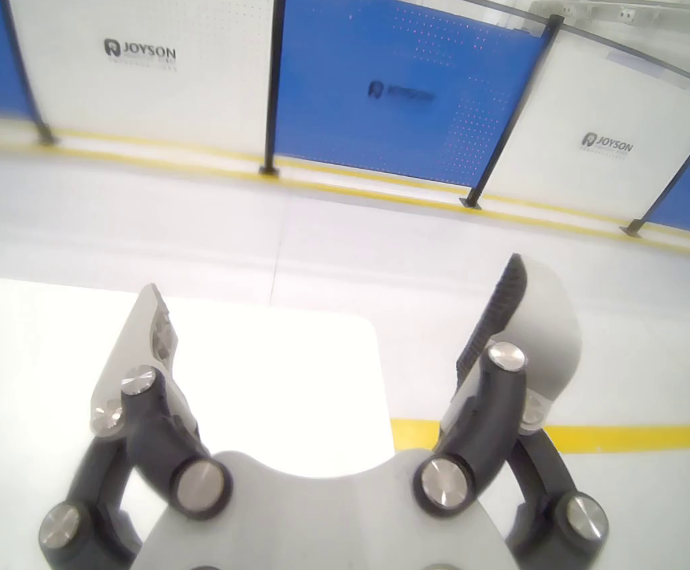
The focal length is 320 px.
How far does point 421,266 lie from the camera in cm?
167.8

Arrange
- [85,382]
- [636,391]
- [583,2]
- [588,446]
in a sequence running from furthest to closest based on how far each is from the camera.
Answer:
[583,2] > [636,391] > [588,446] > [85,382]

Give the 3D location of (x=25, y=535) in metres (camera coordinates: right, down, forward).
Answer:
(-0.275, 0.218, 0.247)

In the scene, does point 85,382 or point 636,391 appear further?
point 636,391

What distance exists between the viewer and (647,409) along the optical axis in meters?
1.31

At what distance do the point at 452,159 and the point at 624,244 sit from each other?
1.42 m

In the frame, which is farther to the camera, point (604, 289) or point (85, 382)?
point (604, 289)

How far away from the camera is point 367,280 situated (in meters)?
1.52

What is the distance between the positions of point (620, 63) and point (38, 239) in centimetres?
322.5

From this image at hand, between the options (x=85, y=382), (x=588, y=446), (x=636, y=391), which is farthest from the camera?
(x=636, y=391)

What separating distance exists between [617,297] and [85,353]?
2357 millimetres

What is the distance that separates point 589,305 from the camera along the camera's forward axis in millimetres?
1725

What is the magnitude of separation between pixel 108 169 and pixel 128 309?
1854mm

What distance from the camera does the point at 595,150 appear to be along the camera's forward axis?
2127mm

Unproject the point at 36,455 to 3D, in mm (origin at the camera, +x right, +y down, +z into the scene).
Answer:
(-302, 169, 290)

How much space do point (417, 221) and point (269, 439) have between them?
1772 millimetres

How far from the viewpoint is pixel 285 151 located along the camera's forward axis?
6.617ft

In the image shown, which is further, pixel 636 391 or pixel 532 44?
pixel 532 44

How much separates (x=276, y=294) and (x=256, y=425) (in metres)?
1.03

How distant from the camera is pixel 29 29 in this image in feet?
4.85

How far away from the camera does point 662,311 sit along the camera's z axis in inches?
71.15

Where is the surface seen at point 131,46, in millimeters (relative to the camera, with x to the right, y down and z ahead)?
(-1177, -1308, 1582)

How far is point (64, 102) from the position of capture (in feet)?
5.77
